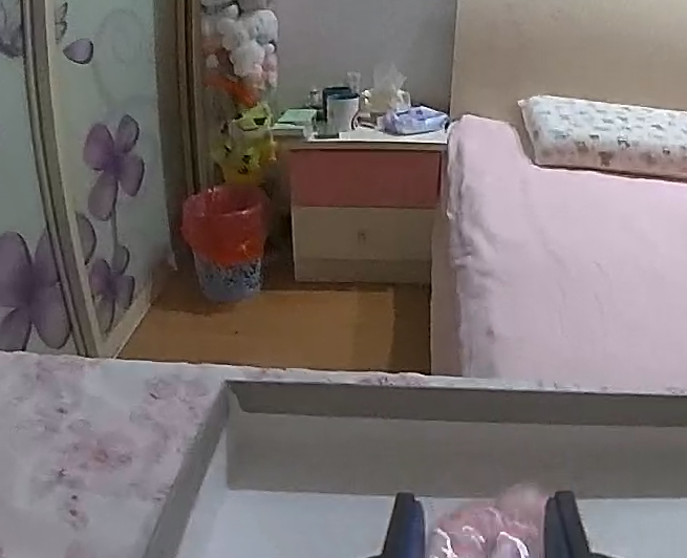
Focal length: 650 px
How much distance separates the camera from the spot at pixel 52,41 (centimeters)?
126.9 cm or so.

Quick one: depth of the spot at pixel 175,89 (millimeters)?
Looks like 2035 mm.

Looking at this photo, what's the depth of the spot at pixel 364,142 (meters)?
It's about 1.789 m away.

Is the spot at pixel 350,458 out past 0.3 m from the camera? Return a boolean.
False

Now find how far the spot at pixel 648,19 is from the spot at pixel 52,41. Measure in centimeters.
Approximately 168.8 cm.

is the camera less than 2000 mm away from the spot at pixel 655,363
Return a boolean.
True

